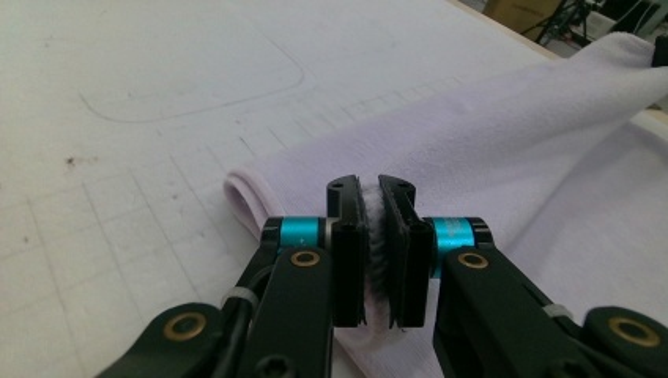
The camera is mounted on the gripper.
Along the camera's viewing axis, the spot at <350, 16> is 364 mm out.
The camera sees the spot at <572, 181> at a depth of 236 mm.
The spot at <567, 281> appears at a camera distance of 178 mm.
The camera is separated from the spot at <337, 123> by 229 mm.
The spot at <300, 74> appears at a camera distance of 260 mm.
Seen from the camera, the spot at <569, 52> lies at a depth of 2491 mm.
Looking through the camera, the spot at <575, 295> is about 173 mm away.
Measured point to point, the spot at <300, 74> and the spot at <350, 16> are 148 mm apart.
